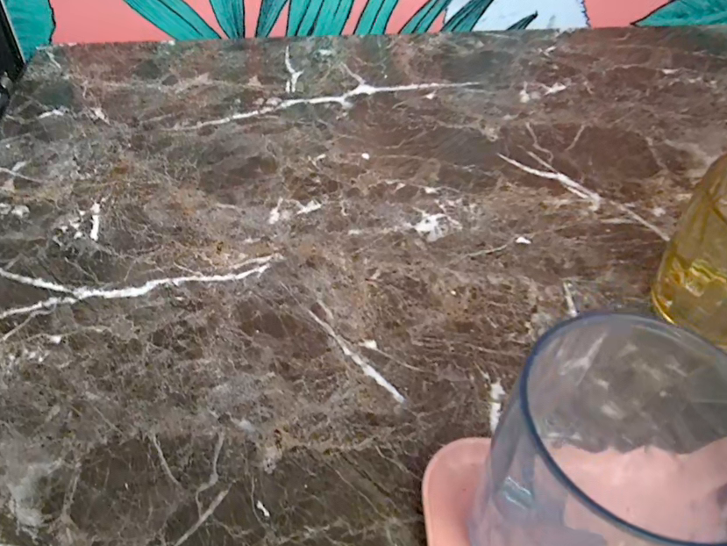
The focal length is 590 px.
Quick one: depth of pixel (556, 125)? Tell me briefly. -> About 558 mm.
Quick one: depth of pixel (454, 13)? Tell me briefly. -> About 635 mm.
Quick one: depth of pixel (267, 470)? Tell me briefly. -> About 355 mm.
